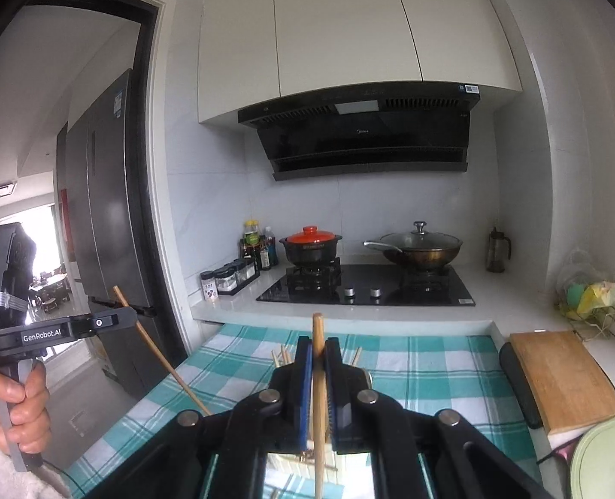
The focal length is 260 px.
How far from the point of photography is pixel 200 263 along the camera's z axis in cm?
99.8

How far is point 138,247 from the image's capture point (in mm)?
870

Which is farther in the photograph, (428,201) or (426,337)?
(428,201)

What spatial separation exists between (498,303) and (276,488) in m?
0.793

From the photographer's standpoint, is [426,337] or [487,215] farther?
[487,215]

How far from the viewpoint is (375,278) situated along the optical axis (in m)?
1.022

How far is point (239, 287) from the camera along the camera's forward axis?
3.485 ft

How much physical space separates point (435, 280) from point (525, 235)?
0.412m

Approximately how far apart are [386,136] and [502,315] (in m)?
0.783

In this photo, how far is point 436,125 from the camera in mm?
868

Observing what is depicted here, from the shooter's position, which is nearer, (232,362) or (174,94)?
(232,362)

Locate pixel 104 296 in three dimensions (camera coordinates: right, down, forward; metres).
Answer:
(-1.099, 0.222, 1.100)

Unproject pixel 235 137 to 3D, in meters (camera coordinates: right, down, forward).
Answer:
(-0.367, -0.578, 1.235)

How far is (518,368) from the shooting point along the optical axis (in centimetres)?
37.7

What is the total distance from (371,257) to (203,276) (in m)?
0.771

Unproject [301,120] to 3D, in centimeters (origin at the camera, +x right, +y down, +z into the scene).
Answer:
(-2.6, -53.2, 99.4)

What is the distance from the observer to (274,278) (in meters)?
1.155

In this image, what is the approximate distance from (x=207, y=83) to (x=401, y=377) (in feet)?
4.115

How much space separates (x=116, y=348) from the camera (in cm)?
119.3

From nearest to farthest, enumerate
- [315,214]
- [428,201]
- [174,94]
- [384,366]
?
[384,366] < [174,94] < [428,201] < [315,214]

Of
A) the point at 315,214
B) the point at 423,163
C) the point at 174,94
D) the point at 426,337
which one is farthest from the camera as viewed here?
the point at 315,214

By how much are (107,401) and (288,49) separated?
2601mm

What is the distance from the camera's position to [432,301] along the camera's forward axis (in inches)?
29.95
